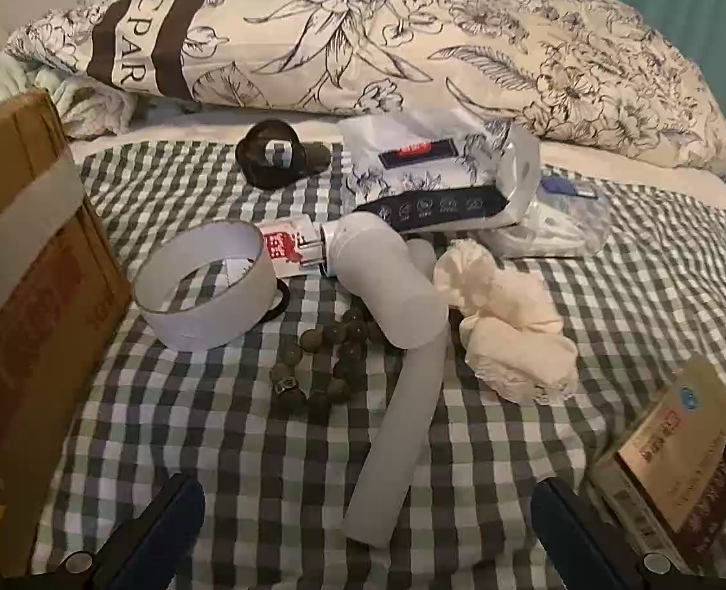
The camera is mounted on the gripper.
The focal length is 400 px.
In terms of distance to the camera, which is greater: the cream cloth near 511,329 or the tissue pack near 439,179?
the tissue pack
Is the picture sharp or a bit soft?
The picture is a bit soft and grainy, with fine details smeared.
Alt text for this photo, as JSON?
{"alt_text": "Assorted small items, including a roll of tape and a beaded bracelet, lying on a bed between two gripper fingers"}
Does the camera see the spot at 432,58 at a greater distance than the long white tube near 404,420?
yes
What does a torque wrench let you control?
How tightly a fastener is turned
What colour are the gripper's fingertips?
The gripper's fingertips are black.
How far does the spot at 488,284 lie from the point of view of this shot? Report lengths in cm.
18.7 cm
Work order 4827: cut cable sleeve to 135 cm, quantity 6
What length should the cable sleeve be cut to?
The cable sleeve should be cut to 135 cm.
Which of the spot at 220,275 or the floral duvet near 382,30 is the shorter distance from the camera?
the spot at 220,275
